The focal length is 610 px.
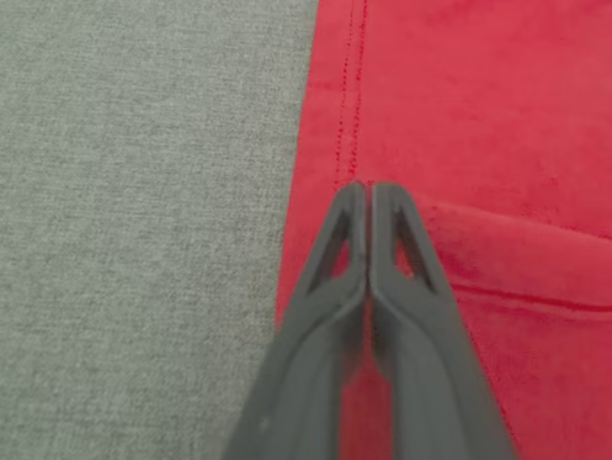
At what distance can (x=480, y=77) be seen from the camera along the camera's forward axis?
0.626ft

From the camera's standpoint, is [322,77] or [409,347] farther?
[322,77]

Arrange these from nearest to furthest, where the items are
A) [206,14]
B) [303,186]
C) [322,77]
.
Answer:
[303,186]
[322,77]
[206,14]

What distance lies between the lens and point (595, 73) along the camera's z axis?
0.630ft

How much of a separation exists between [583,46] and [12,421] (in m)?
0.20

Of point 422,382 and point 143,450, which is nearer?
point 422,382

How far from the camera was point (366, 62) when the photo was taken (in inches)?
7.55

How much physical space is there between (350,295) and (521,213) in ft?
0.33

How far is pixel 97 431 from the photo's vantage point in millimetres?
142

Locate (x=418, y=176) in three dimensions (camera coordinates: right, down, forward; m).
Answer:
(0.031, -0.015, 0.169)

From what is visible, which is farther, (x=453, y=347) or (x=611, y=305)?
(x=611, y=305)

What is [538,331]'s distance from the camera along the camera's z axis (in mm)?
146

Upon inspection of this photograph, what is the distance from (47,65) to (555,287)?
0.17 metres

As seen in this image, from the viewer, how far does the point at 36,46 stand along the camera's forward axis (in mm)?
201

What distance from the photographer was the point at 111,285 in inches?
6.18

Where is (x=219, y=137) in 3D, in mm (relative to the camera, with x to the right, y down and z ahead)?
(-26, -28, 180)

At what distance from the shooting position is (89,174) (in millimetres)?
174

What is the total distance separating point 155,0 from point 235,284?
0.12 m

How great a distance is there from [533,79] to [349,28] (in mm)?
65

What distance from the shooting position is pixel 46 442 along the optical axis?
14.1cm

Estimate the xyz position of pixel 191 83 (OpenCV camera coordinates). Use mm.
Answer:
(-37, -47, 191)

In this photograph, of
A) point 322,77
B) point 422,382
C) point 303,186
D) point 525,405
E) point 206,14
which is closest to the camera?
point 422,382

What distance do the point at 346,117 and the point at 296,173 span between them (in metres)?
0.03
